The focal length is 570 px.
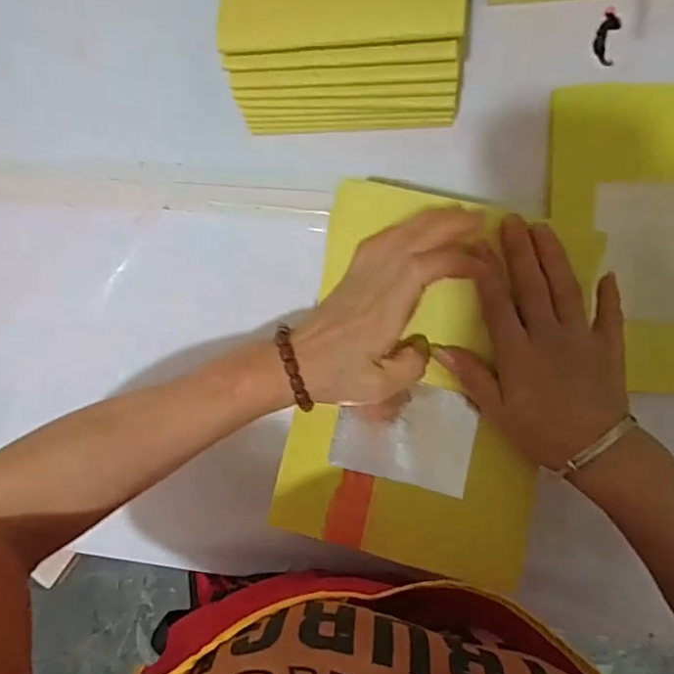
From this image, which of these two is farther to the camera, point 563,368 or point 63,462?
point 563,368

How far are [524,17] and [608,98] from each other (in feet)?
0.31

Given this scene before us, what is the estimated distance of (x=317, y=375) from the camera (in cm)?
33.4

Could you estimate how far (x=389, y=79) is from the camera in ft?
1.34

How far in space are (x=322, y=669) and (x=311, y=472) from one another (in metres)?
0.18

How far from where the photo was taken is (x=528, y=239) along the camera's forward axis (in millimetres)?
354

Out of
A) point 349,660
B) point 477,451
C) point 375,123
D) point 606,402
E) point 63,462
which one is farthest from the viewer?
point 375,123

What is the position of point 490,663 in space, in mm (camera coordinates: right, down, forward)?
(57, 123, 212)

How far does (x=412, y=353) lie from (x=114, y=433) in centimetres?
17.5

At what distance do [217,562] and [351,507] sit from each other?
0.16 meters

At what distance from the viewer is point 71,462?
0.945 feet

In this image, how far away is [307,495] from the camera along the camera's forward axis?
1.197ft

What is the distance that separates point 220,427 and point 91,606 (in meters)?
1.31

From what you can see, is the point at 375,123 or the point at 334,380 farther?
the point at 375,123

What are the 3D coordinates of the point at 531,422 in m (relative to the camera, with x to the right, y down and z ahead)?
(0.111, 0.050, 0.334)

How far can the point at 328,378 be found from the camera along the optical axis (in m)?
0.33

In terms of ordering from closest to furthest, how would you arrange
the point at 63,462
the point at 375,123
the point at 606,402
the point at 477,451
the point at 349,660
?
the point at 349,660, the point at 63,462, the point at 606,402, the point at 477,451, the point at 375,123

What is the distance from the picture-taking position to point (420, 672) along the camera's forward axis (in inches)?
7.89

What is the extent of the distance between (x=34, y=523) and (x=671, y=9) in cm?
55.4

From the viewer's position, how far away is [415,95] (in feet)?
1.36

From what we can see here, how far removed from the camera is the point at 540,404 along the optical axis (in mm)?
334

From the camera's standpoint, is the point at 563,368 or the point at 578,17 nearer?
the point at 563,368

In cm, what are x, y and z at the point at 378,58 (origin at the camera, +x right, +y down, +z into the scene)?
(2.6, -18.5, 39.4)
